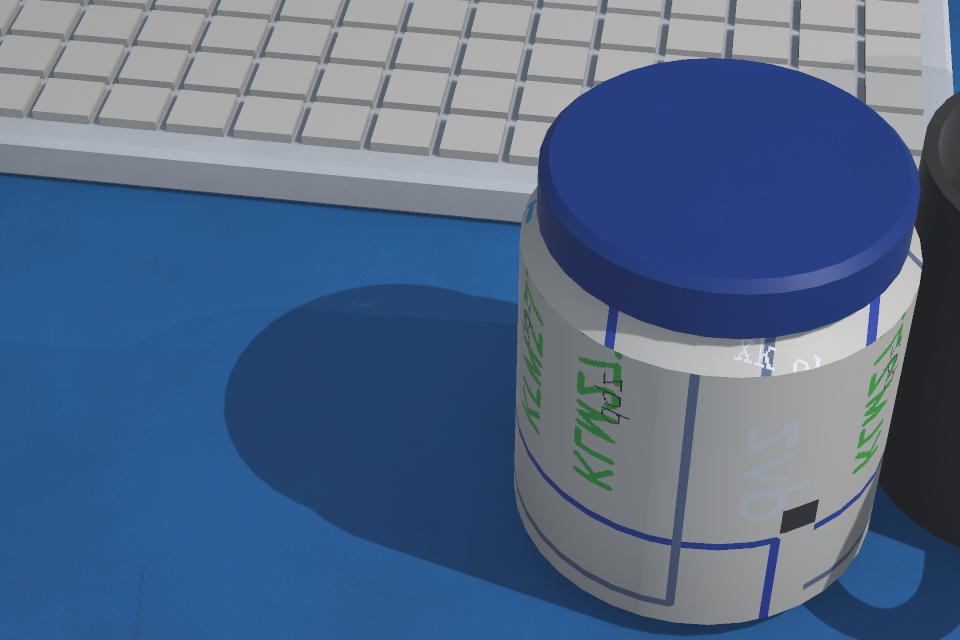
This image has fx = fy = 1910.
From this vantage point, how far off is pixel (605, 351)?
37 centimetres
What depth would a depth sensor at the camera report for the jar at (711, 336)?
36 centimetres
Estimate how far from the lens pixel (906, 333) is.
38 centimetres
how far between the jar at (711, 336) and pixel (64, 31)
27 centimetres
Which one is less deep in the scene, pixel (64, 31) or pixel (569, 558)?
pixel (569, 558)
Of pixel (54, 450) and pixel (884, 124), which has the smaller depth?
pixel (884, 124)
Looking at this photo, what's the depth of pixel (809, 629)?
42 centimetres
